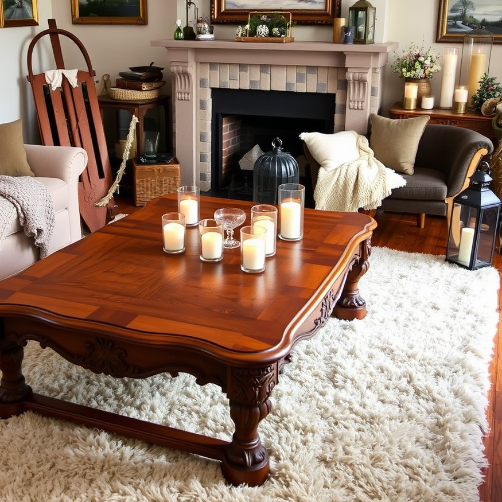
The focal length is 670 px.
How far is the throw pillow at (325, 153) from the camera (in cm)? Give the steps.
Edges: (299, 137), (358, 135)
True span ≈ 36.6 cm
Apparent span = √((358 − 299)² + (137 − 135)²) = 59 px
Distance from the camera = focal length × true span ÷ apparent span = 670 × 36.6 ÷ 59 = 415.6 cm
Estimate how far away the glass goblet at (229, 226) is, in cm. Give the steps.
Edges: (229, 207), (229, 248)
True span ≈ 16.6 cm
Apparent span = 248 − 207 = 41 px
Distance from the camera = focal length × true span ÷ apparent span = 670 × 16.6 ÷ 41 = 271.3 cm
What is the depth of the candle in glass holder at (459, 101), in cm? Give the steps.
Edges: (461, 85), (459, 113)
True span ≈ 18.4 cm
Apparent span = √((461 − 459)² + (113 − 85)²) = 28 px
Distance from the camera = focal length × true span ÷ apparent span = 670 × 18.4 ÷ 28 = 440.3 cm
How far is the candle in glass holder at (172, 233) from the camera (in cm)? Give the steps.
Edges: (173, 212), (173, 254)
True span ≈ 15.8 cm
Apparent span = 254 − 212 = 42 px
Distance from the camera = focal length × true span ÷ apparent span = 670 × 15.8 ÷ 42 = 252.0 cm
